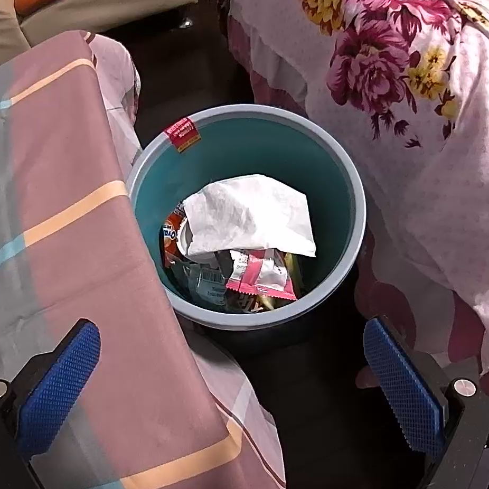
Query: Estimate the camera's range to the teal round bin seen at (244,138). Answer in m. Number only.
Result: 0.371
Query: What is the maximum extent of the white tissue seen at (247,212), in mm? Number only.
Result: 125
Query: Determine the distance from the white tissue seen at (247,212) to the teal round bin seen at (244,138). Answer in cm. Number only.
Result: 11.3
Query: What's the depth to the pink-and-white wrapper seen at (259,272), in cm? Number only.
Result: 28.7
